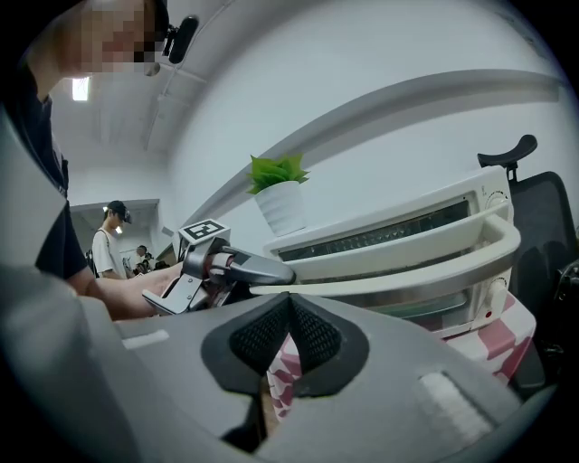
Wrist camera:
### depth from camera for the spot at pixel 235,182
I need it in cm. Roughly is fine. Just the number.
106

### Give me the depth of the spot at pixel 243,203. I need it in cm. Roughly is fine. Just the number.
115

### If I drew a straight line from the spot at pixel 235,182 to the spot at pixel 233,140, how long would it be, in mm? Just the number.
330

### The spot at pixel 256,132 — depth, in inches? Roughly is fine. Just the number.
31

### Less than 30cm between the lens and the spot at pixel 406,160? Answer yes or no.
No

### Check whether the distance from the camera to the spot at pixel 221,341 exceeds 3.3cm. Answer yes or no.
Yes

